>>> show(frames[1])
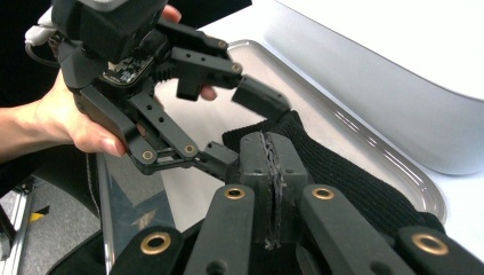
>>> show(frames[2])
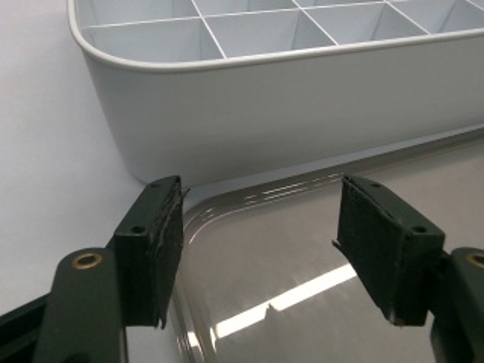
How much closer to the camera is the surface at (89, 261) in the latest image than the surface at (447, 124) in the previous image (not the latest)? 8 cm
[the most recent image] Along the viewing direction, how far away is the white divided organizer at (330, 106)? 15 cm
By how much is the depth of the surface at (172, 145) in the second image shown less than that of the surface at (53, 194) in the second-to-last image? 104 cm
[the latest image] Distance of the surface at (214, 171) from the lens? 17 cm
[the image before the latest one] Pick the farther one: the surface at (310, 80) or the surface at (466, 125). The surface at (310, 80)
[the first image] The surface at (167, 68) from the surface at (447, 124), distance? 17 cm
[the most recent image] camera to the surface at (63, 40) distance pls 25 cm
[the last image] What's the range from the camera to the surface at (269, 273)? 15 cm
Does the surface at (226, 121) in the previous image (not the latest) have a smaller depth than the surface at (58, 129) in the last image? No
